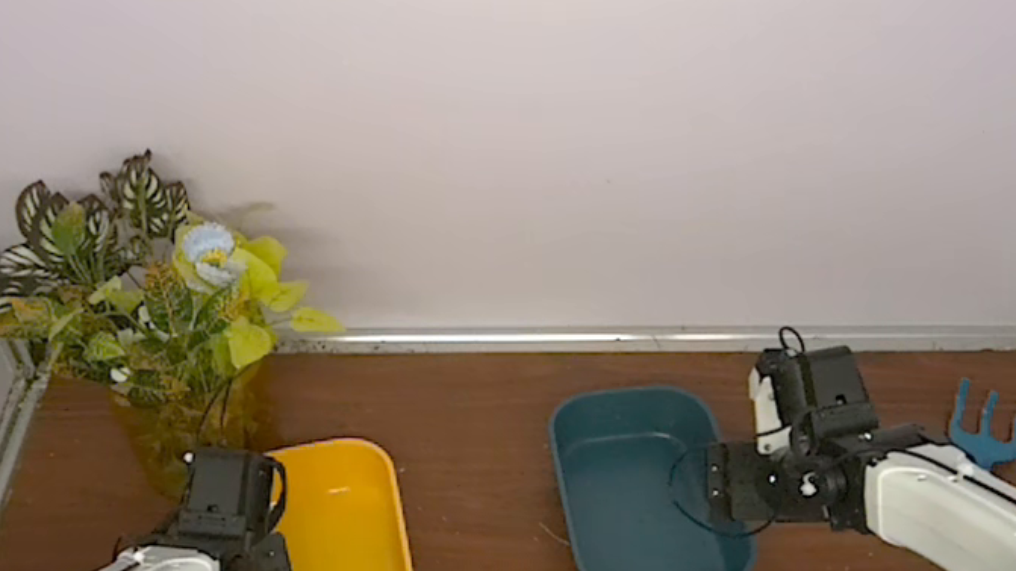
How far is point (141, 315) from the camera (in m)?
0.988
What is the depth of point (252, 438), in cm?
113.5
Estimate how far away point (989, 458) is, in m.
1.119
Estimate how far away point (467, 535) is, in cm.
107.6
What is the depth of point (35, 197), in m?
0.999
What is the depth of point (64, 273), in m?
1.004
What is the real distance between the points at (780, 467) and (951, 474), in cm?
20.5
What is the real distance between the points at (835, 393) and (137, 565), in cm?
49.8
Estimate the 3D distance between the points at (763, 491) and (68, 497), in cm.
68.3
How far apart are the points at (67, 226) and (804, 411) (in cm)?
66.1
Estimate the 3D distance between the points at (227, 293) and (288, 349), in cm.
35.8
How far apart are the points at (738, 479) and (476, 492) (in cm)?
30.8
